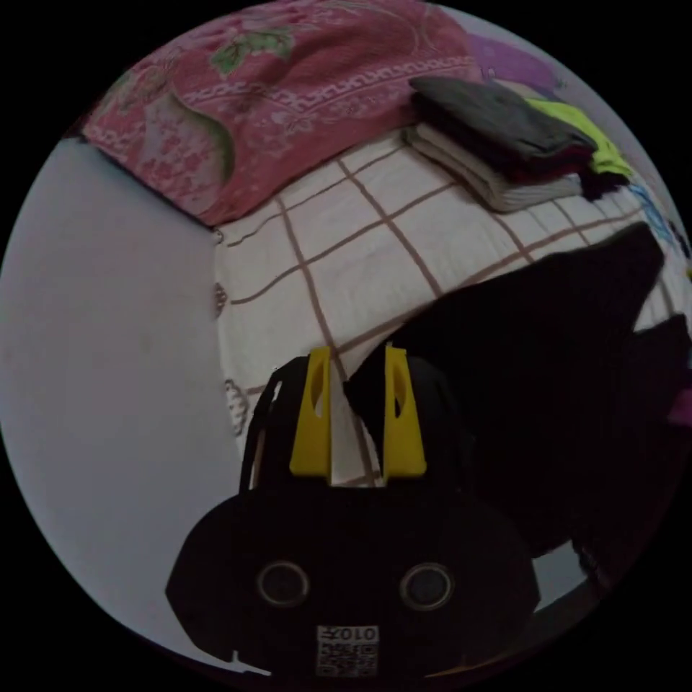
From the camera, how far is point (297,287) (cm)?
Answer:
Roughly 41.0 centimetres.
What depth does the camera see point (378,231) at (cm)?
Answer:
About 37.1 centimetres from the camera.
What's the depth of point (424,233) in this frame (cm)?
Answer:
Around 33.5 centimetres.
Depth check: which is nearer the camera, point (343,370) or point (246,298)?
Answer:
Point (343,370), by the look of it.
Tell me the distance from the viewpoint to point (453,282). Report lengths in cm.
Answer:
Around 30.1 centimetres.
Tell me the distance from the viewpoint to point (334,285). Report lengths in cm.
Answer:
It's 38.1 centimetres away.
